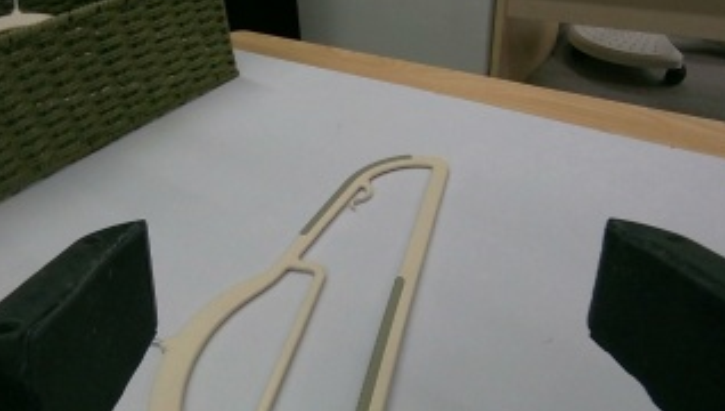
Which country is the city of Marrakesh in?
Morocco
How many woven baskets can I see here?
One basket
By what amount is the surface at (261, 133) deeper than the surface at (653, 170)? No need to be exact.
9 cm
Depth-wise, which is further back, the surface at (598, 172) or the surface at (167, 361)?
The surface at (598, 172)
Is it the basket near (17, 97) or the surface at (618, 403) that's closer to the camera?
The surface at (618, 403)
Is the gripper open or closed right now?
The gripper is open.
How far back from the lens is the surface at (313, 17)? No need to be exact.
175 cm
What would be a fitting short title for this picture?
Hanger on a white tabletop
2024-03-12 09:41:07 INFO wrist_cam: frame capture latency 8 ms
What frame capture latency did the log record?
8 ms
